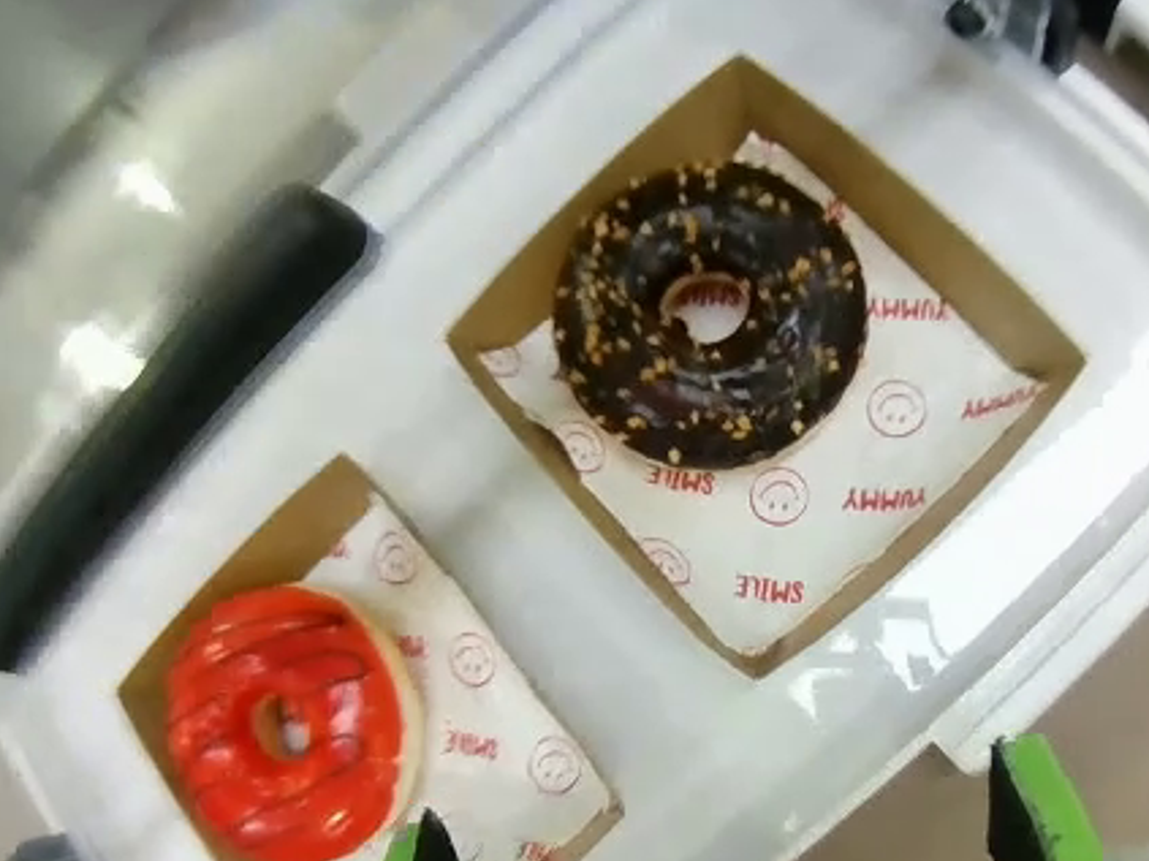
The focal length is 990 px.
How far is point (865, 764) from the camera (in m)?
0.274
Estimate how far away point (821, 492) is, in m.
0.290
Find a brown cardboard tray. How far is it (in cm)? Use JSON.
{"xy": [742, 99], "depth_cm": 28.9}
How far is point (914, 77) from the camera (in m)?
0.287
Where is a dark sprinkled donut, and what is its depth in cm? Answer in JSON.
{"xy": [729, 403], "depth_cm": 26.8}
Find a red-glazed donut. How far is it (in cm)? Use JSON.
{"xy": [294, 729], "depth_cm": 31.3}
